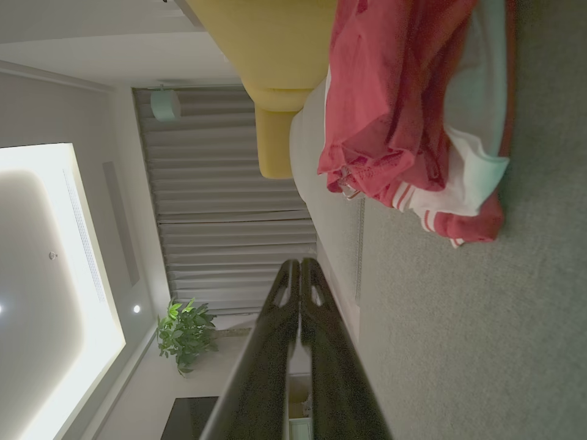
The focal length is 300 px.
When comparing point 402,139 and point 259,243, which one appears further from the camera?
point 259,243

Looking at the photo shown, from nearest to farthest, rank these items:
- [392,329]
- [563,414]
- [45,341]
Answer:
[563,414]
[392,329]
[45,341]

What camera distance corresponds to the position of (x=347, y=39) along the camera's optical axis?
0.652ft

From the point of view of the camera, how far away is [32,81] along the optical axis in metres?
2.32

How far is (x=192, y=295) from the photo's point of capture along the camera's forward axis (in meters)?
4.06

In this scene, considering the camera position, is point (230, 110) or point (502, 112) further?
point (230, 110)

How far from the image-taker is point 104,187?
3200 mm

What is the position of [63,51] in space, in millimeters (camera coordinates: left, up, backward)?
(1352, 994, -1813)

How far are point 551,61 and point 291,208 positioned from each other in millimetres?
3660

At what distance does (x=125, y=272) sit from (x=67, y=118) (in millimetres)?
1708

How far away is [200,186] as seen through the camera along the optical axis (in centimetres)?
366.6

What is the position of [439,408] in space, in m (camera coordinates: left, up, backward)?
(-0.104, -0.134, -0.201)

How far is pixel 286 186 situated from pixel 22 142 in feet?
7.90

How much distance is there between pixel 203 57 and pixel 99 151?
1.74m

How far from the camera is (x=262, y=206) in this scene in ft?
12.34

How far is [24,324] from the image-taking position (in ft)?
7.02

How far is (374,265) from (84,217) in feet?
10.47

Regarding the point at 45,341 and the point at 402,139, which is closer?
the point at 402,139

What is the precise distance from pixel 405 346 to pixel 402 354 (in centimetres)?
1.4

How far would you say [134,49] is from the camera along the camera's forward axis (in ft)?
6.12

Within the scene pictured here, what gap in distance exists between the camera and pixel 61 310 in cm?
251.2

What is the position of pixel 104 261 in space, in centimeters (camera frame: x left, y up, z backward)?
(197.8, -43.2, -313.1)

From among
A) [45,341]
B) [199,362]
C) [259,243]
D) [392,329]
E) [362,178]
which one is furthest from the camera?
[259,243]
